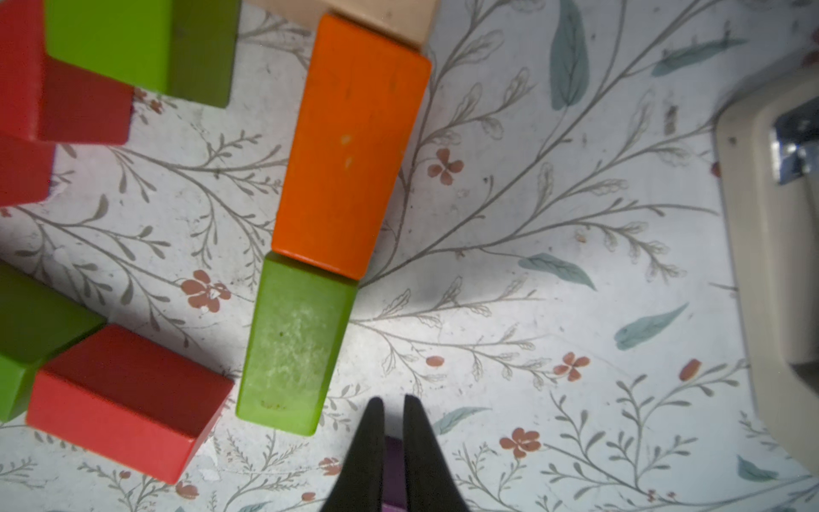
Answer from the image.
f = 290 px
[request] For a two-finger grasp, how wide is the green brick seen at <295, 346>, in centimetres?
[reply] 2.9 centimetres
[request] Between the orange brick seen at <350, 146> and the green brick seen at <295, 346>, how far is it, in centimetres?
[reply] 6.2 centimetres
